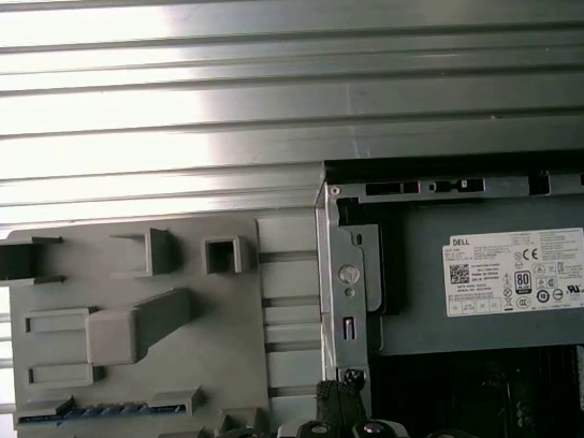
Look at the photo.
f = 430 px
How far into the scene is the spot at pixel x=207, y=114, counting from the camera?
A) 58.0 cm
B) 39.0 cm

B

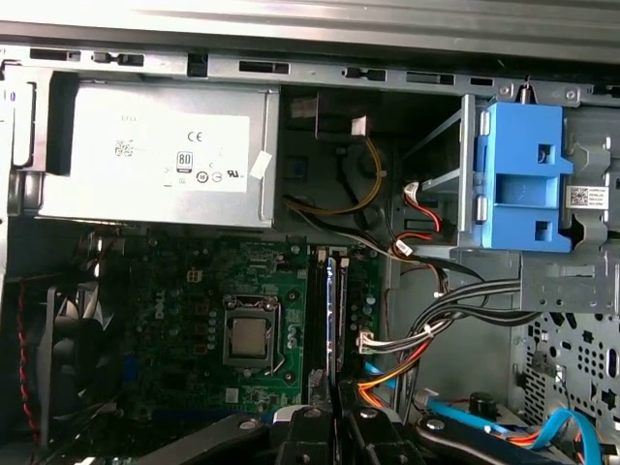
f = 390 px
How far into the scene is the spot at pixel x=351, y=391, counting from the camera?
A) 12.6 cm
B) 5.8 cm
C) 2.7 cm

A

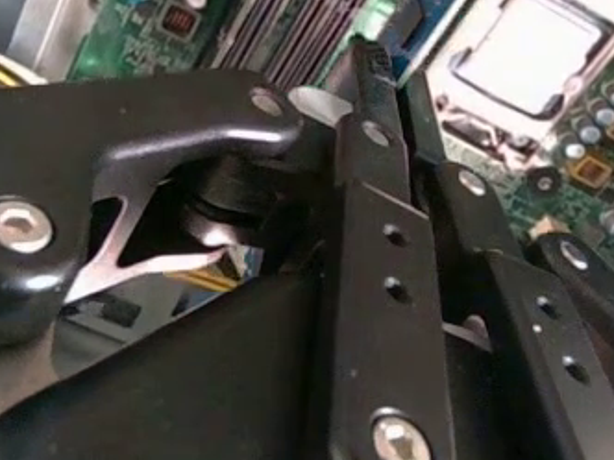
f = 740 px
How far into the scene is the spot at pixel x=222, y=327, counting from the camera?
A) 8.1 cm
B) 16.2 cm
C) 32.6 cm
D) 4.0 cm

A

